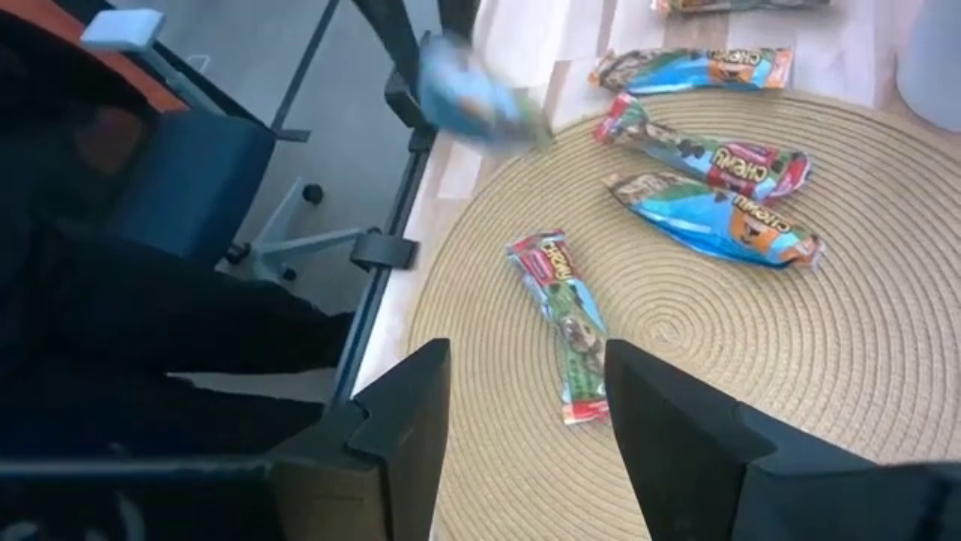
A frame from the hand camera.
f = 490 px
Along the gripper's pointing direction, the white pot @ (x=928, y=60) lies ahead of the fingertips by 19cm.
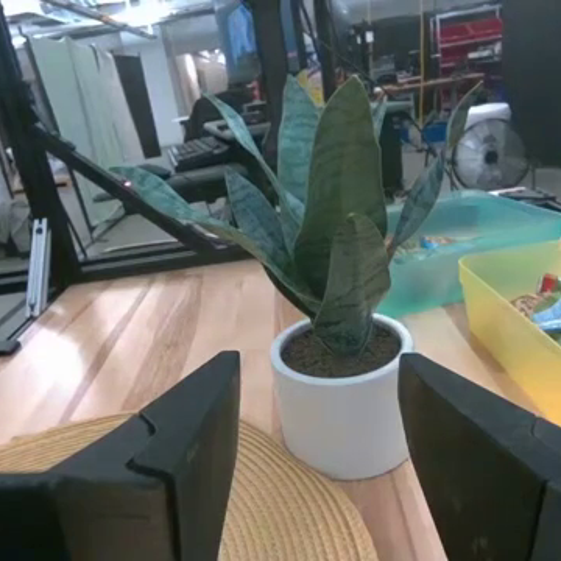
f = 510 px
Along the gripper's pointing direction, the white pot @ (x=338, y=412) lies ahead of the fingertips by 16cm.
